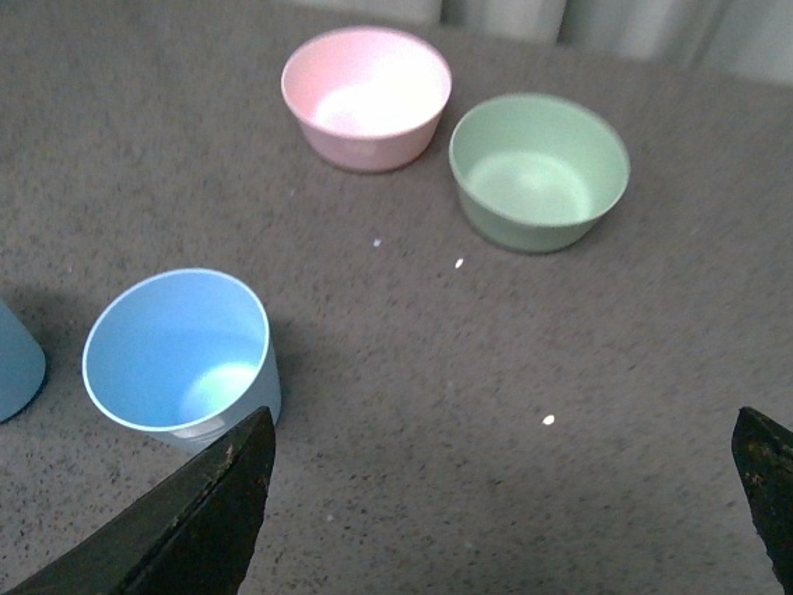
left or right of the gripper, the blue cup at pixel column 178, row 364? Answer: left
Along the direction of approach, how far does the blue cup at pixel column 178, row 364 lie ahead of the tips? No need to be exact. Answer: 0.16 m
